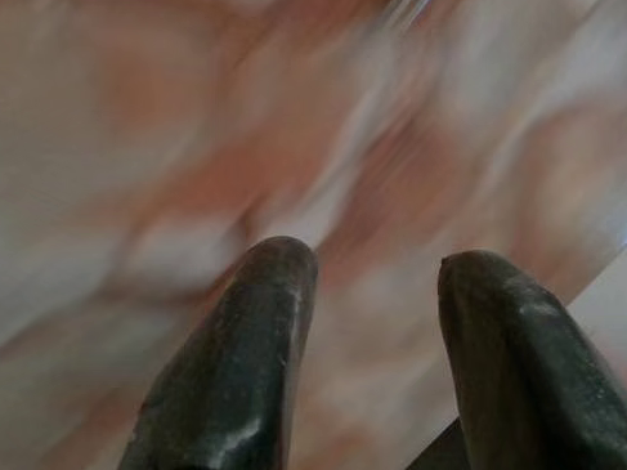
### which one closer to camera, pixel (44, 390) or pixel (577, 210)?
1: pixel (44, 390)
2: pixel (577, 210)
1

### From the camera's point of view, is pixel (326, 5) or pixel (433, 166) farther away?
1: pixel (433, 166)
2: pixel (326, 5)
1

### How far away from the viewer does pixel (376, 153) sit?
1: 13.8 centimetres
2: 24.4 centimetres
1

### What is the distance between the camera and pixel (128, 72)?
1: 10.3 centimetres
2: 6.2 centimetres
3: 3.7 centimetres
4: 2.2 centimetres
1

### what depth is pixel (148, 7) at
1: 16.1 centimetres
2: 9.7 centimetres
2

